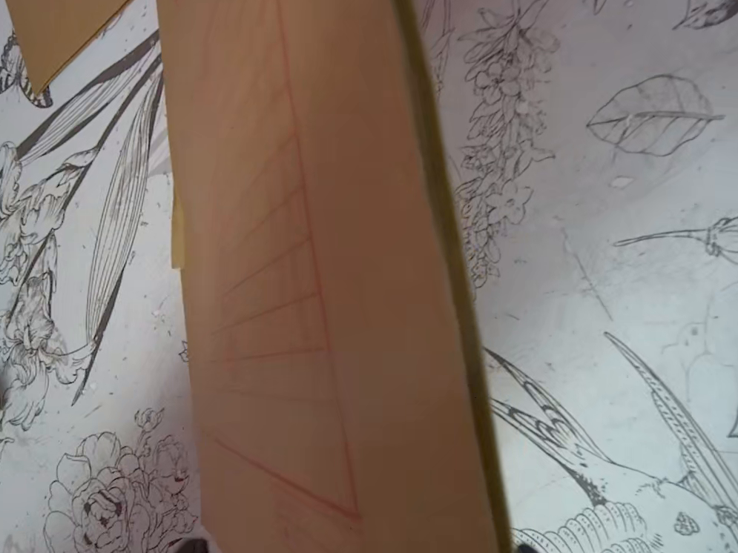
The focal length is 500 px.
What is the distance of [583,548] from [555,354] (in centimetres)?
8.1

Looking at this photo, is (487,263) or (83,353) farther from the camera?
(83,353)

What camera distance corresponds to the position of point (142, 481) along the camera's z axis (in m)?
0.313

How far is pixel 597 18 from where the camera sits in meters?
0.236

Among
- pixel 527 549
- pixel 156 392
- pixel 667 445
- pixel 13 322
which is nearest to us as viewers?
pixel 527 549

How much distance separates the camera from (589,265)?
22.9cm

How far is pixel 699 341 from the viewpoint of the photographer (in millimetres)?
211

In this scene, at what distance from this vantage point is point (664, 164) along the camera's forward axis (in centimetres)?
22.1

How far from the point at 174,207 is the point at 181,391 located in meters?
0.107

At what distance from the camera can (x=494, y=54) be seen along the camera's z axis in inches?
9.95

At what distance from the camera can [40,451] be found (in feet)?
1.144

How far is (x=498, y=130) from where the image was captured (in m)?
0.249

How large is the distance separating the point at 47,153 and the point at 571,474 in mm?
397

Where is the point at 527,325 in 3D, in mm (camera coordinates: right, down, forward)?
(74, 22, 236)

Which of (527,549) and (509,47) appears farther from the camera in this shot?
(509,47)

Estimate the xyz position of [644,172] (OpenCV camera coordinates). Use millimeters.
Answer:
(121, -43, 224)

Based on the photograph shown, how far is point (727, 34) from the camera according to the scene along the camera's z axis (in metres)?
0.216

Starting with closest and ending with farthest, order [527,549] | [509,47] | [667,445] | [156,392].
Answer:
1. [527,549]
2. [667,445]
3. [509,47]
4. [156,392]

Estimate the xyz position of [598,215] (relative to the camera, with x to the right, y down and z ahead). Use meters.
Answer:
(0.103, -0.026, 0.229)

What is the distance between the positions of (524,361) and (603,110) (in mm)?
114

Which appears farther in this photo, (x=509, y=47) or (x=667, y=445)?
(x=509, y=47)

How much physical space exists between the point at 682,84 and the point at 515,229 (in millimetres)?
89

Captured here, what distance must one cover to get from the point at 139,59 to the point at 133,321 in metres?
0.166
